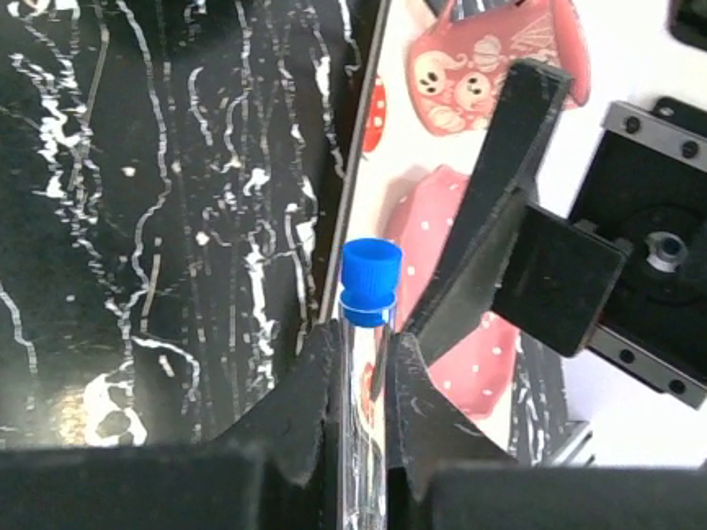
the surface at (644, 284)-the surface at (621, 450) closer to camera = the surface at (644, 284)
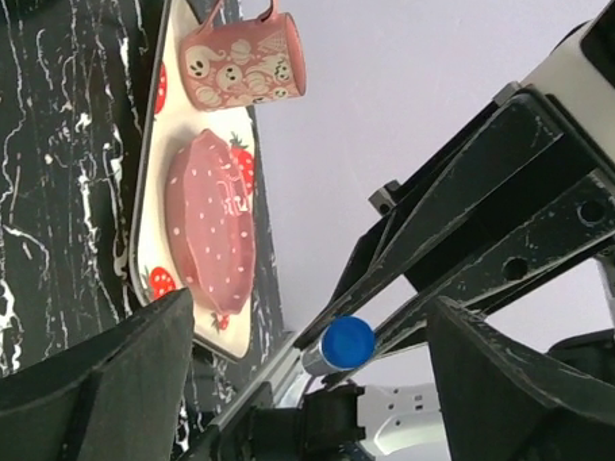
the surface at (296, 223)-the surface at (142, 392) closer to camera = the surface at (142, 392)
